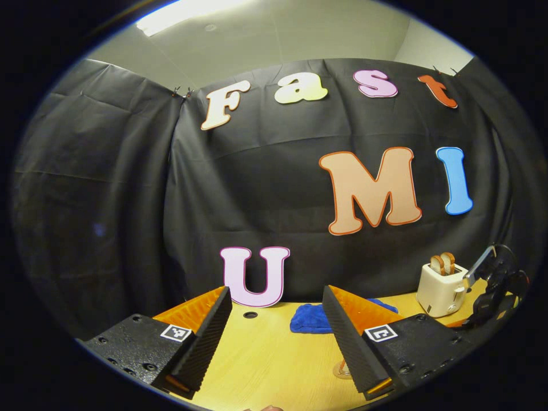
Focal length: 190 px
Input: Give me the range from the camera to the point at (272, 262). Give it in mm.
Output: 632 millimeters.
Input: Tell me how far it is between the point at (357, 202) and the point at (272, 262). Give it in mm.
Output: 378 millimeters.
Input: What's the depth to the point at (215, 86)? Give it in mm.
Output: 784 millimeters.
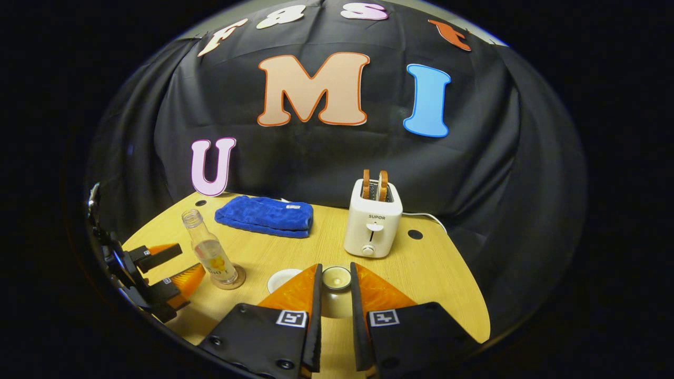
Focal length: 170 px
Input: Give me the range from the camera to the point at (444, 128). Give it in mm.
Output: 452 millimeters.
Input: Tell me how far it is between the point at (471, 249) and the point at (442, 173). Give it in mm.
Output: 474 millimeters.
Input: What's the depth to the point at (263, 112)? Give it in mm.
Output: 546 millimeters.
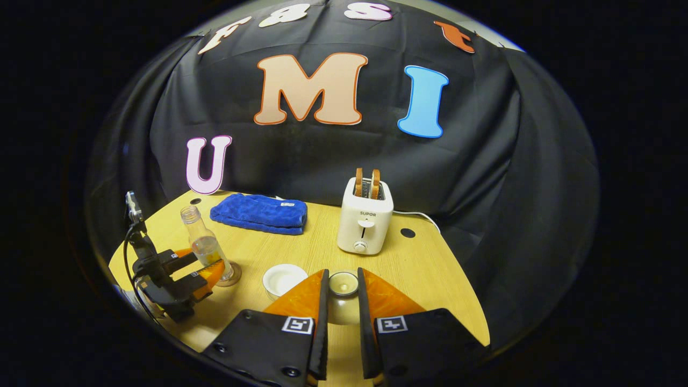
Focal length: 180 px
Input: Give me the range from the camera to the point at (435, 263). Give it in mm.
Output: 417 millimeters.
Input: Tell me how far it is between the point at (298, 119) and the point at (435, 263). Give it in mm.
Output: 699 millimeters.
Input: What's the depth to the point at (204, 161)? Give it in mm.
Output: 673 millimeters.
